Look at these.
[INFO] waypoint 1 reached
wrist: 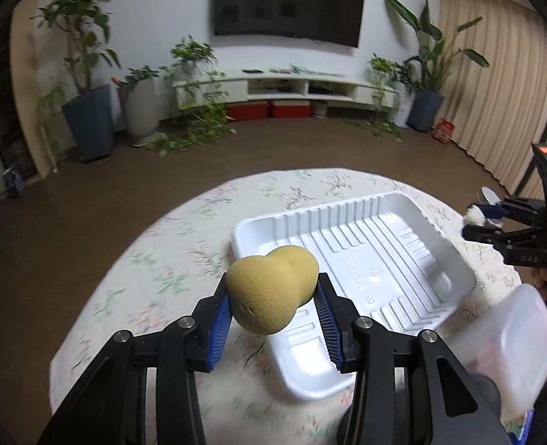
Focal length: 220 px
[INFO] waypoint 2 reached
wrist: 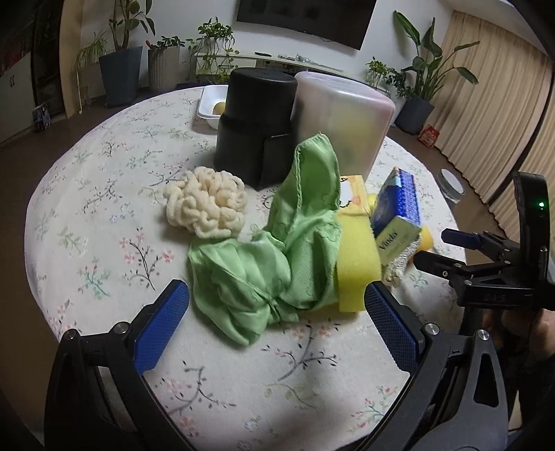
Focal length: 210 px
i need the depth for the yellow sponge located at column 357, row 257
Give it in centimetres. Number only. 11.5
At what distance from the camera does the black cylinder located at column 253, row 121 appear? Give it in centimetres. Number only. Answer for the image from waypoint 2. 18.5
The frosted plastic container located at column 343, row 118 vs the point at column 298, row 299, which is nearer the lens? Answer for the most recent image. point at column 298, row 299
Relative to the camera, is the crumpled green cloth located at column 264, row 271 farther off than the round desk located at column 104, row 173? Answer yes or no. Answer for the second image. No.
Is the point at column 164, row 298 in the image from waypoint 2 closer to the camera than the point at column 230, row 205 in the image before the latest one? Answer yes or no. Yes.
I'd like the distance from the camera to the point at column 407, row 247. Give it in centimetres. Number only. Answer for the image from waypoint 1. 27.0
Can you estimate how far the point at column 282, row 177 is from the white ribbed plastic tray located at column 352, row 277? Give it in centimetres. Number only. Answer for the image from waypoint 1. 19.8
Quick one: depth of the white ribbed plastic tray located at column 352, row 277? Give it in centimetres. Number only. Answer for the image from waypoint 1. 23.6
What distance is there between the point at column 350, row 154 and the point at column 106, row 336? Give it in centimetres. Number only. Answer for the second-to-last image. 153.8
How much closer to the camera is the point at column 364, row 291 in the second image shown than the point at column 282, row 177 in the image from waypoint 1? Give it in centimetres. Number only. 24.6
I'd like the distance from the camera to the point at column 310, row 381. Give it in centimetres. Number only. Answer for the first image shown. 14.8
